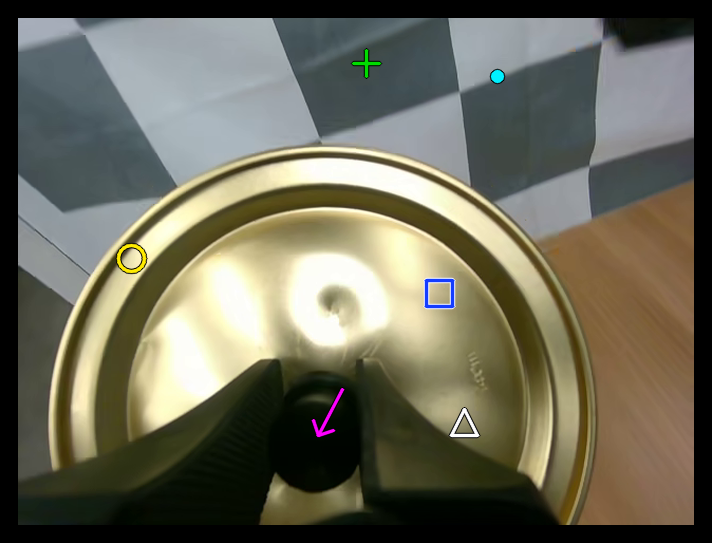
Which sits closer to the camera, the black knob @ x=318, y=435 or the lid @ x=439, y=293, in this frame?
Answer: the black knob
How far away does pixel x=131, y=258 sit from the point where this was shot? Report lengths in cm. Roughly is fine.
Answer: 15 cm
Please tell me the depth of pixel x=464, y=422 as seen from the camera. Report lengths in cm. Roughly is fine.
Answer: 15 cm
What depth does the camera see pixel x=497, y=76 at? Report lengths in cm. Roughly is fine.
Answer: 47 cm
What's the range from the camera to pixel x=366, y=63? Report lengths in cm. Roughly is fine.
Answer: 45 cm
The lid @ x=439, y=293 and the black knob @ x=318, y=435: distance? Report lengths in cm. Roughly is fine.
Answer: 7 cm
